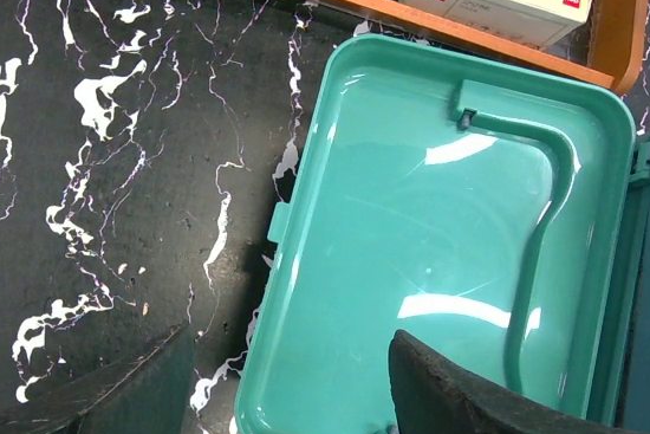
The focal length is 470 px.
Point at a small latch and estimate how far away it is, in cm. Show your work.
Pixel: (642, 164)
Edge pixels: (639, 187), (645, 142)
Apparent size = √((645 − 639)² + (187 − 142)²) = 45 px
Physical size ≈ 2.2 cm
Distance from the camera = focal length × physical size ÷ apparent size = 470 × 2.2 ÷ 45 = 23.0 cm
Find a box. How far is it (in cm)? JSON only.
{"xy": [534, 20], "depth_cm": 30.4}
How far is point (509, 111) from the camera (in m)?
0.242
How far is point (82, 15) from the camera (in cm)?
28.8
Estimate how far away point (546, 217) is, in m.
0.239
